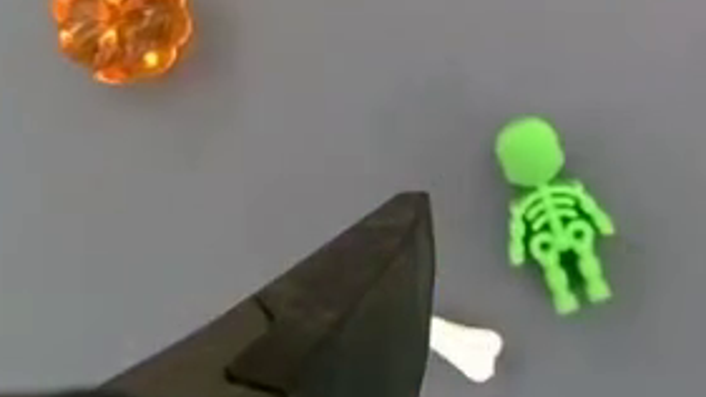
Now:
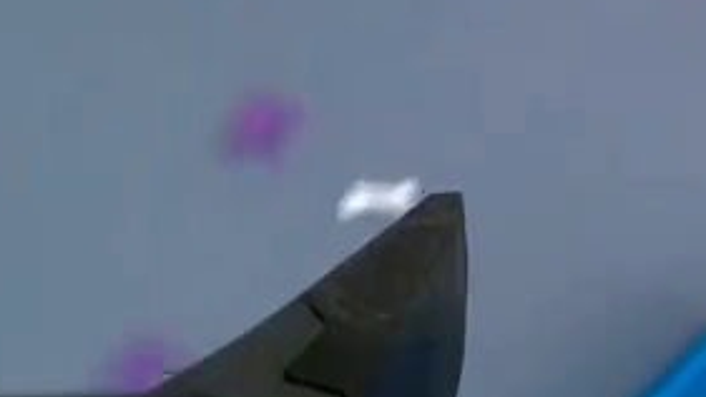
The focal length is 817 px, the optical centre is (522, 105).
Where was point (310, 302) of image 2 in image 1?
on the gripper
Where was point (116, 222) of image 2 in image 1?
out of view
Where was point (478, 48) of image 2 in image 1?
out of view
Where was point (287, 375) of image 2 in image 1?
on the gripper
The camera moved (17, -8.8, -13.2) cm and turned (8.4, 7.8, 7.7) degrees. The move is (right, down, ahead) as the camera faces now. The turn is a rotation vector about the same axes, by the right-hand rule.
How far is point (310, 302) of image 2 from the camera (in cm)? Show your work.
Same point in image 1: it moves with the camera, so can't triangulate
Depth by eye ≈ 7.3 cm
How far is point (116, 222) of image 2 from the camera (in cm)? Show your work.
Same point in image 1: out of view, so can't triangulate
Depth by eye ≈ 30.0 cm
